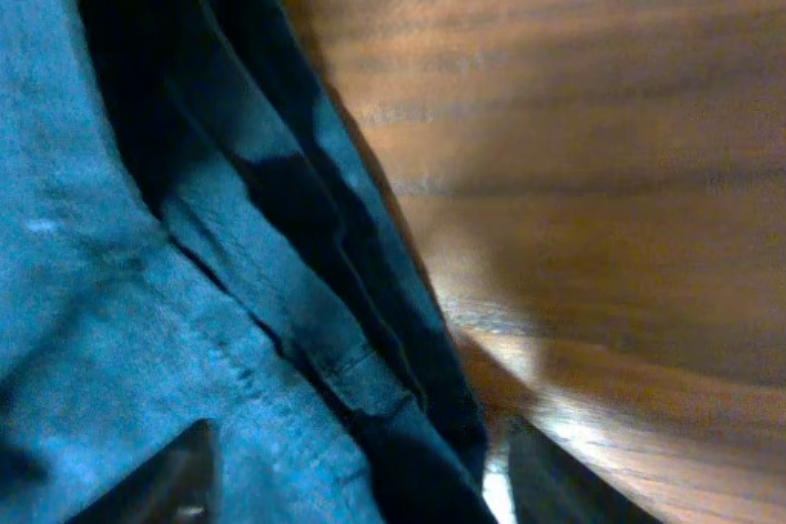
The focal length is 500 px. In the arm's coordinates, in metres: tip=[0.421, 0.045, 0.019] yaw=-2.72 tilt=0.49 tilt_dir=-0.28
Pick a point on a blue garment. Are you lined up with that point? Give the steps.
Blue garment: at (123, 297)
Spot straight below the gripper: (388, 418)
Offset right in the image ~ -0.070 m
Offset up in the image ~ 0.024 m
Image right, in the arm's axes = (cos(yaw), sin(yaw)) = (cos(-2.72), sin(-2.72)) = (-0.912, -0.409)
Image up, in the arm's axes = (-sin(yaw), cos(yaw)) = (0.409, -0.912)
Move = offset right * image right + offset up * image up = -0.070 * (-0.912, -0.409) + 0.024 * (0.409, -0.912) = (0.074, 0.007) m
New position = tip + move = (0.421, 0.045) + (0.074, 0.007) = (0.495, 0.052) m
Length of the move = sqrt(0.074**2 + 0.007**2) = 0.074 m
Lined up (within 0.02 m)? 0.074 >= 0.02, so no
